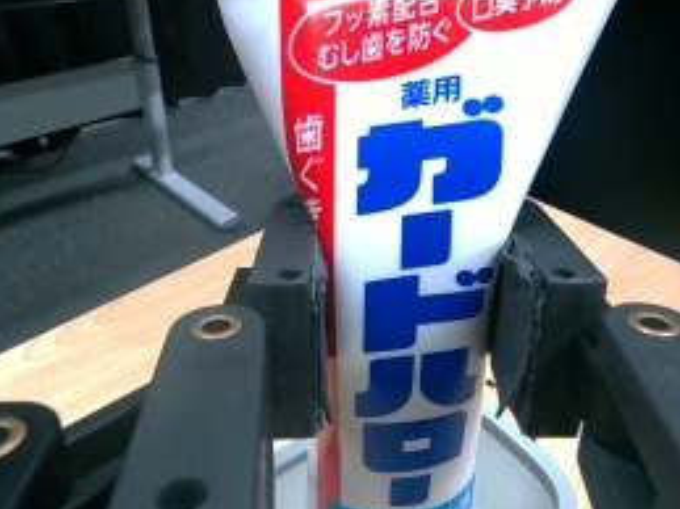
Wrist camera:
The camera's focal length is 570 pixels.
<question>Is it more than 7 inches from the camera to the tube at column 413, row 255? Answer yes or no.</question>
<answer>no</answer>
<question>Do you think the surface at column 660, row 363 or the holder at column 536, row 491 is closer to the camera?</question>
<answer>The surface at column 660, row 363, by the look of it.</answer>
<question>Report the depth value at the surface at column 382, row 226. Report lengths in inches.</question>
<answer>I'd estimate 3.5 inches.</answer>
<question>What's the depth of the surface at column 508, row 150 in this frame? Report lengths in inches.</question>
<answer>Looks like 3.3 inches.</answer>
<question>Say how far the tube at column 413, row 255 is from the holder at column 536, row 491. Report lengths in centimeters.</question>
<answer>Straight line: 25.7 centimeters.</answer>
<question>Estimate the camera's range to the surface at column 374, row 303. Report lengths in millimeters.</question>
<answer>93 millimeters or so.</answer>
